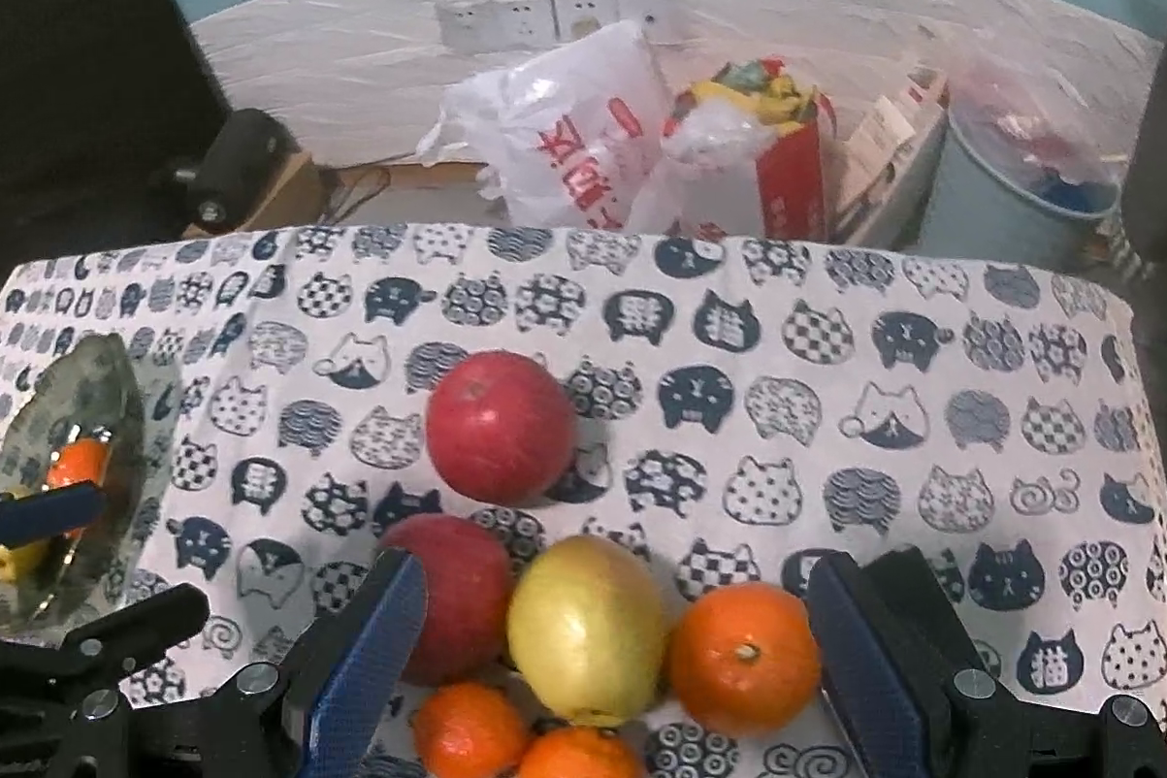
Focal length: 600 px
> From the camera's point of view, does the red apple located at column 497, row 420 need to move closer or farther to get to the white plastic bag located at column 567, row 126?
farther
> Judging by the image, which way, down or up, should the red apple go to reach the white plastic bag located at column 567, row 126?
up
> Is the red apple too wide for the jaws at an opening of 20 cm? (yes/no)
no
